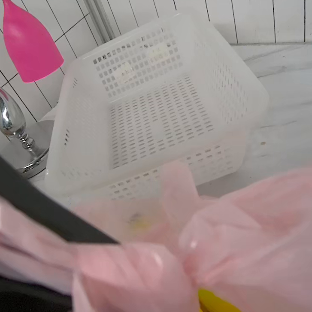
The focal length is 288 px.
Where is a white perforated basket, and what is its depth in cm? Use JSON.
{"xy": [157, 105], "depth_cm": 55.9}
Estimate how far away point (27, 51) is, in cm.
48.5
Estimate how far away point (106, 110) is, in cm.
60.2
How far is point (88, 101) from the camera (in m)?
0.551
